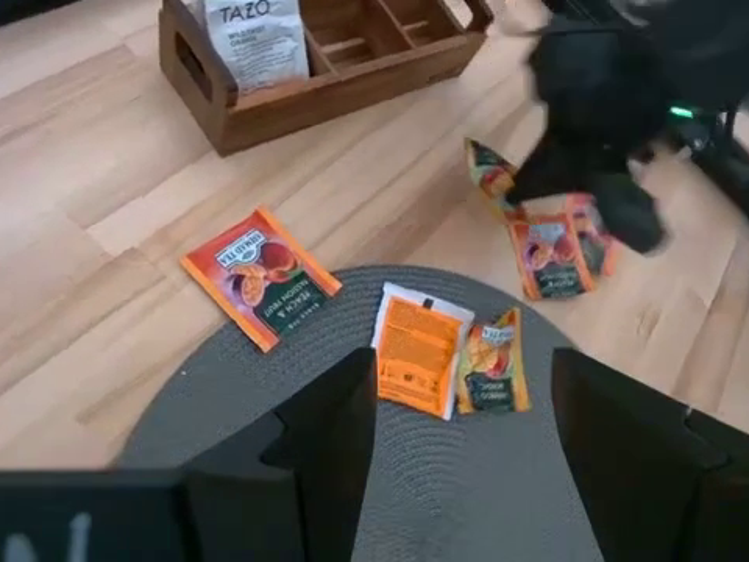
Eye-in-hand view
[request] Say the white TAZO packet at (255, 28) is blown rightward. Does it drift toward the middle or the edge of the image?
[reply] the middle
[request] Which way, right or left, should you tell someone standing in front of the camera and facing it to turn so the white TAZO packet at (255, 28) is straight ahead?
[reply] right
